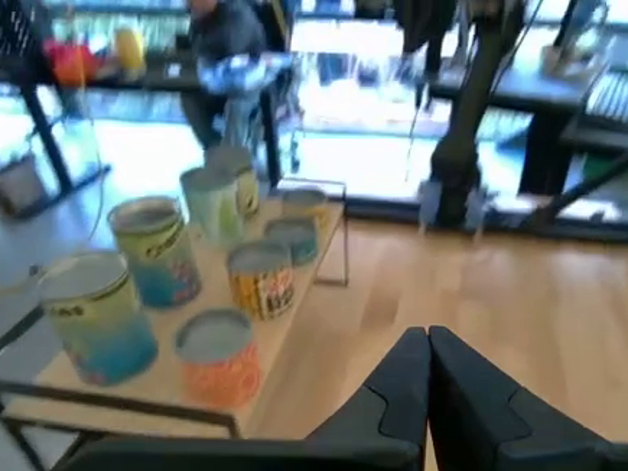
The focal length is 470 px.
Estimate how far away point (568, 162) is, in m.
1.258
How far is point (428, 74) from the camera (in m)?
1.257
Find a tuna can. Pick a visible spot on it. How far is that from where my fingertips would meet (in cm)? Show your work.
Where the fingertips would meet: at (422, 346), depth: about 11.0 cm
Tuna can: at (217, 346), depth: about 36.5 cm
Forward = object depth - fingertip depth = 36.5 - 11.0 = 25.5 cm
Right of the fingertips: about -13.7 cm
Down from the fingertips: about 4.4 cm
Straight-line distance = sqrt(forward^2 + right^2 + down^2) = sqrt(25.5^2 + (-13.7)^2 + 4.4^2) = 29.3 cm
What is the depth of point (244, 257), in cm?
47.4
